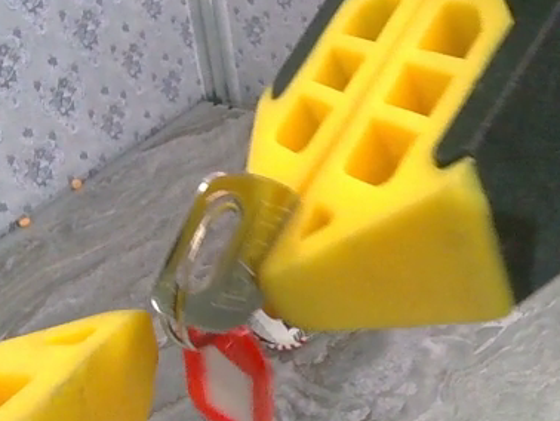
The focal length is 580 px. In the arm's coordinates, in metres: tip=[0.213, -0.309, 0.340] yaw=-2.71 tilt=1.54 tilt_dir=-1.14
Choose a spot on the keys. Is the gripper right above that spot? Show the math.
Keys: pixel (227, 279)
Where the gripper would land: (363, 342)
Offset right in the image ≈ -0.020 m
Offset up in the image ≈ -0.001 m
Image right, in the arm's axes = (cos(yaw), sin(yaw)) = (cos(-2.71), sin(-2.71)) = (-0.908, -0.418)
Image up, in the arm's axes = (-sin(yaw), cos(yaw)) = (0.418, -0.908)
Move = offset right × image right + offset up × image up = -0.020 × (-0.908, -0.418) + (-0.001) × (0.418, -0.908) = (0.018, 0.009) m
New position = tip + move = (0.213, -0.309) + (0.018, 0.009) = (0.231, -0.300) m
Distance to move = √(0.018² + 0.009²) = 0.02012 m
Lined up (within 0.02 m)? 0.02012 ≥ 0.02, so no
